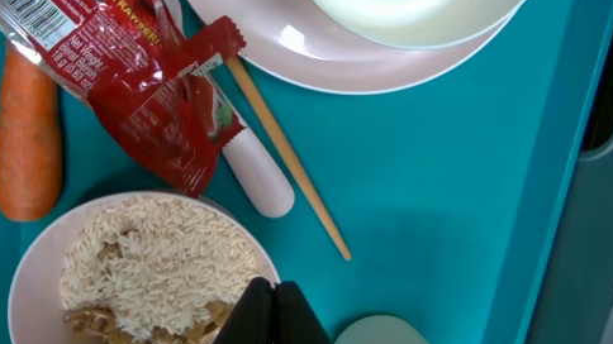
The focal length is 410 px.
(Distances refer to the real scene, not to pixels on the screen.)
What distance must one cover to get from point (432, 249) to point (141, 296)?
0.161 meters

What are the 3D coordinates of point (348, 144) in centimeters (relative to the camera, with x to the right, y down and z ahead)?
(2.2, -1.5, 22.1)

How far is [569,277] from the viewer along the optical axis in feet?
0.768

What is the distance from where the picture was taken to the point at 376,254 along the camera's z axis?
0.240m

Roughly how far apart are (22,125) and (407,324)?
0.226 metres

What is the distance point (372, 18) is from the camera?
20.1 centimetres

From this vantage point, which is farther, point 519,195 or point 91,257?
point 519,195

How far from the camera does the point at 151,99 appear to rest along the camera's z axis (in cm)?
16.5

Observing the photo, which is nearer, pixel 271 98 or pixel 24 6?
pixel 24 6

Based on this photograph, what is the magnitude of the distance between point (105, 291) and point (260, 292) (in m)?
0.148

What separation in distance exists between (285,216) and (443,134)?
0.097 metres

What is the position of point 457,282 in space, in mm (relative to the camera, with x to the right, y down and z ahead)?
(89, 65, 254)

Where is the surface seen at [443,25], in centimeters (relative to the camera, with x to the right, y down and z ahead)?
(6.1, -6.5, 18.5)

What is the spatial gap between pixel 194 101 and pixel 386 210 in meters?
0.123

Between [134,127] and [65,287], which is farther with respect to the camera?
[65,287]

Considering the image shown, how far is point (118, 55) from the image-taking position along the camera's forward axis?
16.5 cm

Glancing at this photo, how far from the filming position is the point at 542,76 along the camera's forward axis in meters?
0.232

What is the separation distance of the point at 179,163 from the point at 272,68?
2.37 inches

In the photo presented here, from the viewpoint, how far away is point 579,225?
9.08 inches

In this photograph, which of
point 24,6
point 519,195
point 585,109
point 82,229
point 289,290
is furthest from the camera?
point 519,195

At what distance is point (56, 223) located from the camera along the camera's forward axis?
16.3 centimetres

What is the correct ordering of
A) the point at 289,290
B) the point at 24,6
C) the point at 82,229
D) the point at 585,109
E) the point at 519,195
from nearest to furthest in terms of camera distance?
the point at 289,290, the point at 24,6, the point at 82,229, the point at 585,109, the point at 519,195

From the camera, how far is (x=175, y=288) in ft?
0.663
